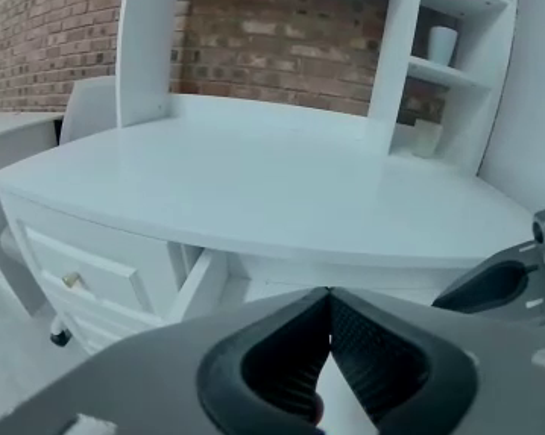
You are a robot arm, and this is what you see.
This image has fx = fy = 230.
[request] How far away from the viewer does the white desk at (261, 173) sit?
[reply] Roughly 36.0 cm from the viewpoint.
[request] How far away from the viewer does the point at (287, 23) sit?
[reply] Roughly 61.3 cm from the viewpoint.
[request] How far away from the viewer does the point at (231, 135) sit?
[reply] Roughly 57.7 cm from the viewpoint.
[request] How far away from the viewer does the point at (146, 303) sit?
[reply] Roughly 29.7 cm from the viewpoint.
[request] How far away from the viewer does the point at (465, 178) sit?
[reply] Roughly 42.2 cm from the viewpoint.
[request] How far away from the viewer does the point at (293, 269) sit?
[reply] Roughly 32.9 cm from the viewpoint.
